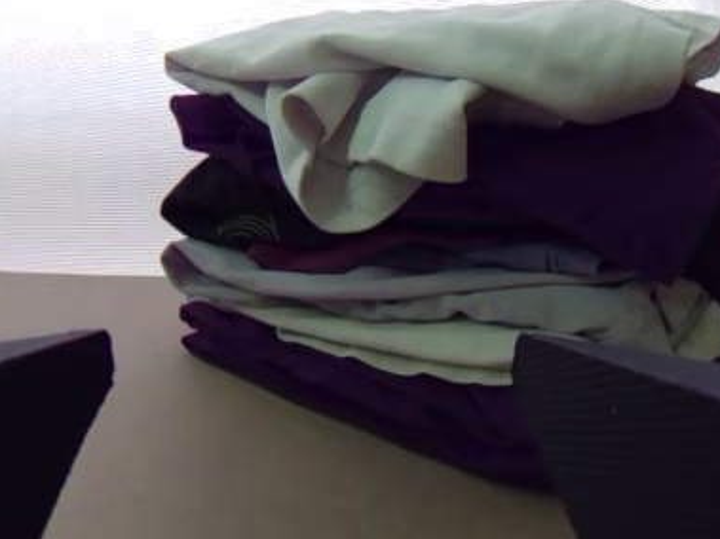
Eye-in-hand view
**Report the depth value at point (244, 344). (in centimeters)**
Roughly 39cm from the viewpoint.

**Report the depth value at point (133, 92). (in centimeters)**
Roughly 59cm from the viewpoint.

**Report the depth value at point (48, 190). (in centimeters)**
Roughly 61cm from the viewpoint.

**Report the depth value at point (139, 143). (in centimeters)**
Roughly 61cm from the viewpoint.

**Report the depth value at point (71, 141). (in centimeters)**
Roughly 60cm from the viewpoint.

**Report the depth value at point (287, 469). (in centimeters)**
Roughly 32cm from the viewpoint.

